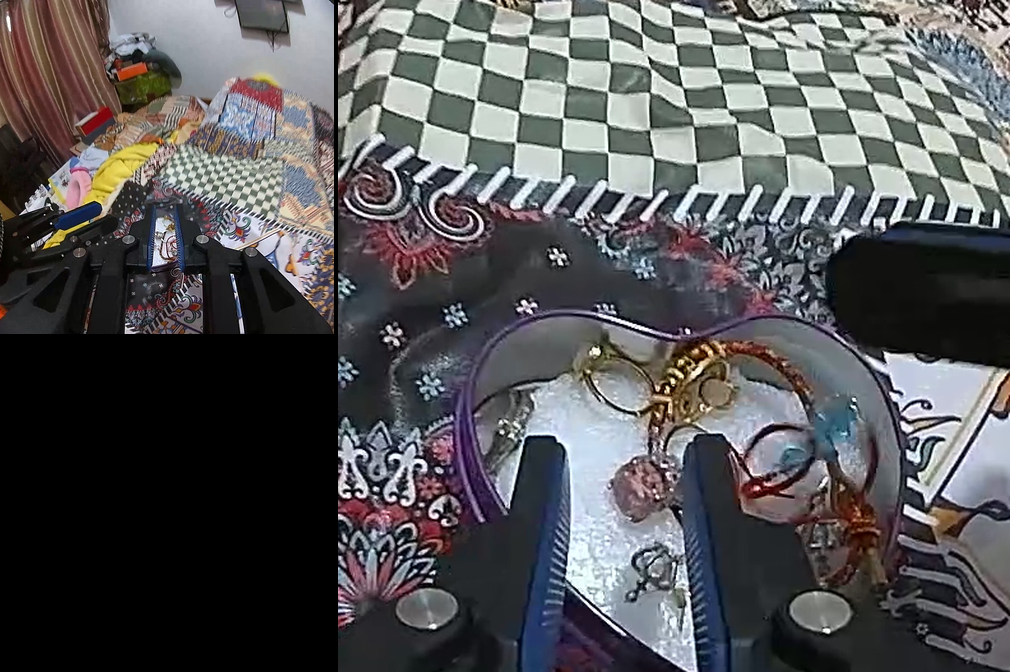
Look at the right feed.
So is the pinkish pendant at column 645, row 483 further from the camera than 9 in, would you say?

No.

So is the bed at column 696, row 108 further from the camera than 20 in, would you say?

No.

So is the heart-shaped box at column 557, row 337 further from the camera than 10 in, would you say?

No.

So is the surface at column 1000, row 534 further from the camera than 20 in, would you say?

No.

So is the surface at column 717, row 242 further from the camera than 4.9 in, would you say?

Yes.

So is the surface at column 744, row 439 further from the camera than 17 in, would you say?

No.

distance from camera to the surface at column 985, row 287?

4.1 in.

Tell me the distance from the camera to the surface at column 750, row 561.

3.7 in.

